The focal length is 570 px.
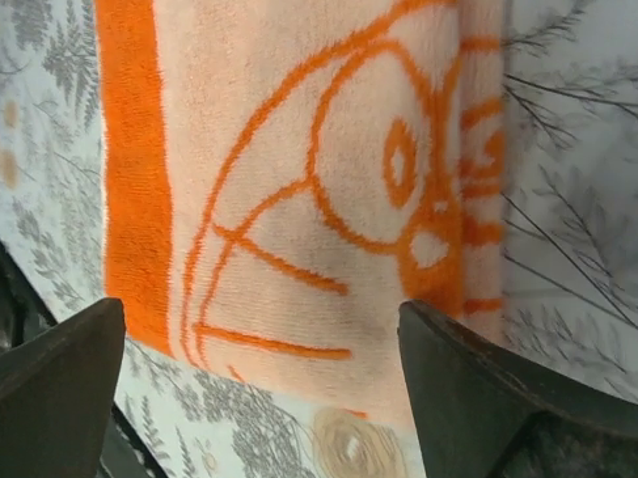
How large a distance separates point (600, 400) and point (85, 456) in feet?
0.32

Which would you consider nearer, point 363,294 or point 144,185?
point 363,294

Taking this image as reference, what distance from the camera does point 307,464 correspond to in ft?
0.73

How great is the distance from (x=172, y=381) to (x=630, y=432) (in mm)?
242

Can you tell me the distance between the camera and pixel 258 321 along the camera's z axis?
0.661 ft

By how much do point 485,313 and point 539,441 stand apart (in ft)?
0.30

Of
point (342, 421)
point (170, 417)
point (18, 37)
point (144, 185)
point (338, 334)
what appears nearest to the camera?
point (338, 334)

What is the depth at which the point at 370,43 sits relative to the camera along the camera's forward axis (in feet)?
0.52

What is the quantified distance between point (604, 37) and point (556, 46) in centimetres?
1.1

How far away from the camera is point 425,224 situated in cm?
16.0

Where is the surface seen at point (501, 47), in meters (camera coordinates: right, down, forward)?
(0.047, -0.051, 0.155)

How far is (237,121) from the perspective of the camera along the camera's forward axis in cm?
19.7

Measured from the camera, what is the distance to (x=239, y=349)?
0.21 metres

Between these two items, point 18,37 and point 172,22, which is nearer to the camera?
point 172,22

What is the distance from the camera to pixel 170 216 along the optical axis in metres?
0.23

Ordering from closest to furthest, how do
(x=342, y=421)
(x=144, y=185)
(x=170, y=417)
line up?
1. (x=342, y=421)
2. (x=144, y=185)
3. (x=170, y=417)

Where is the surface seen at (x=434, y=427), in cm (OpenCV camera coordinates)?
(2.4, 4.0, 12.3)

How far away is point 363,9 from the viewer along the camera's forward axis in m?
0.16

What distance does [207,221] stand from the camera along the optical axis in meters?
0.21

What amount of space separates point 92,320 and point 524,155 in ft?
0.38

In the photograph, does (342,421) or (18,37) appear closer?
(342,421)

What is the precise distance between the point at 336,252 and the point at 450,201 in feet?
0.13

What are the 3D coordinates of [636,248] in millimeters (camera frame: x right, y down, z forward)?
(74, 2, 142)
